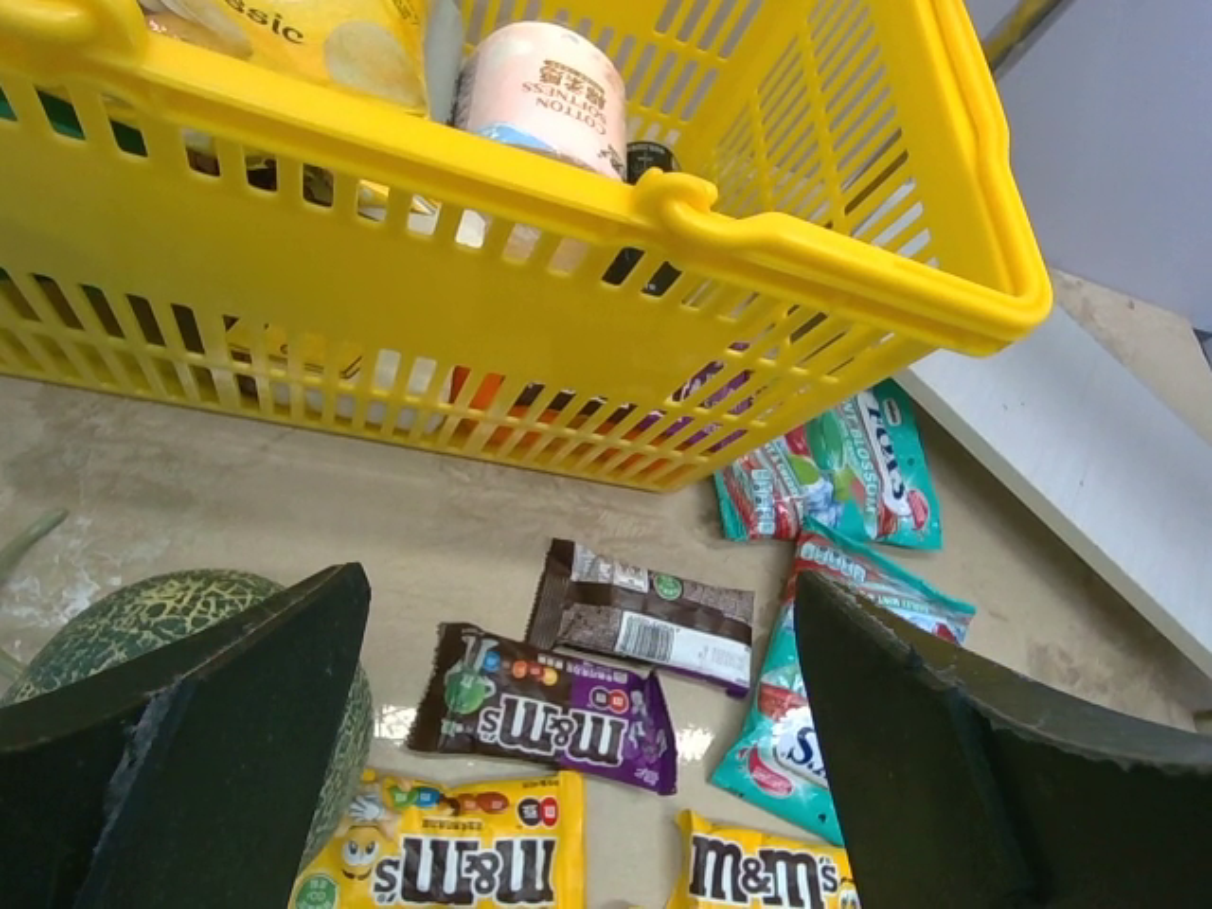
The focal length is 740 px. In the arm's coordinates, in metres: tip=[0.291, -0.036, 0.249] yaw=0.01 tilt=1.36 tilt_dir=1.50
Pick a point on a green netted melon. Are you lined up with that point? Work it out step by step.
Green netted melon: at (161, 610)
Going straight down, the gripper lands at: (417, 743)
Offset right in the image ≈ -0.095 m
Offset up in the image ≈ 0.020 m
Image right, in the arm's axes = (cos(yaw), sin(yaw)) = (cos(0.01), sin(0.01)) = (1.000, 0.010)
Image up, in the arm's axes = (-sin(yaw), cos(yaw)) = (-0.010, 1.000)
Move = offset right * image right + offset up * image up = -0.095 * (1.000, 0.010) + 0.020 * (-0.010, 1.000) = (-0.095, 0.019) m
New position = tip + move = (0.291, -0.036) + (-0.095, 0.019) = (0.196, -0.017) m
Length of the move = sqrt((-0.095)^2 + 0.019^2) = 0.097 m
Lined up (within 0.02 m)? 0.097 >= 0.02, so no
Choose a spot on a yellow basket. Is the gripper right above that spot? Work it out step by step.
Yellow basket: at (864, 245)
Going straight down, the gripper lands at: (417, 743)
Offset right in the image ≈ 0.088 m
Offset up in the image ≈ 0.115 m
Image right, in the arm's axes = (cos(yaw), sin(yaw)) = (cos(0.01), sin(0.01)) = (1.000, 0.010)
Image up, in the arm's axes = (-sin(yaw), cos(yaw)) = (-0.010, 1.000)
Move = offset right * image right + offset up * image up = 0.088 * (1.000, 0.010) + 0.115 * (-0.010, 1.000) = (0.087, 0.116) m
New position = tip + move = (0.291, -0.036) + (0.087, 0.116) = (0.378, 0.080) m
Length of the move = sqrt(0.087^2 + 0.116^2) = 0.145 m
Lined up (within 0.02 m)? 0.145 >= 0.02, so no
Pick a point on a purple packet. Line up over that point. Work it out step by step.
Purple packet: at (502, 699)
Going straight down, the gripper lands at: (417, 743)
Offset right in the image ≈ 0.036 m
Offset up in the image ≈ 0.020 m
Image right, in the arm's axes = (cos(yaw), sin(yaw)) = (cos(0.01), sin(0.01)) = (1.000, 0.010)
Image up, in the arm's axes = (-sin(yaw), cos(yaw)) = (-0.010, 1.000)
Move = offset right * image right + offset up * image up = 0.036 * (1.000, 0.010) + 0.020 * (-0.010, 1.000) = (0.036, 0.020) m
New position = tip + move = (0.291, -0.036) + (0.036, 0.020) = (0.327, -0.016) m
Length of the move = sqrt(0.036^2 + 0.020^2) = 0.041 m
Lined up before the move (within 0.02 m)? 0.041 >= 0.02, so no
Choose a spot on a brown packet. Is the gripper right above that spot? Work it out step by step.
Brown packet: at (599, 605)
Going straight down, the gripper lands at: (417, 743)
Offset right in the image ≈ 0.085 m
Offset up in the image ≈ 0.071 m
Image right, in the arm's axes = (cos(yaw), sin(yaw)) = (cos(0.01), sin(0.01)) = (1.000, 0.010)
Image up, in the arm's axes = (-sin(yaw), cos(yaw)) = (-0.010, 1.000)
Move = offset right * image right + offset up * image up = 0.085 * (1.000, 0.010) + 0.071 * (-0.010, 1.000) = (0.084, 0.072) m
New position = tip + move = (0.291, -0.036) + (0.084, 0.072) = (0.375, 0.036) m
Length of the move = sqrt(0.084^2 + 0.072^2) = 0.111 m
Lined up (within 0.02 m)? 0.111 >= 0.02, so no
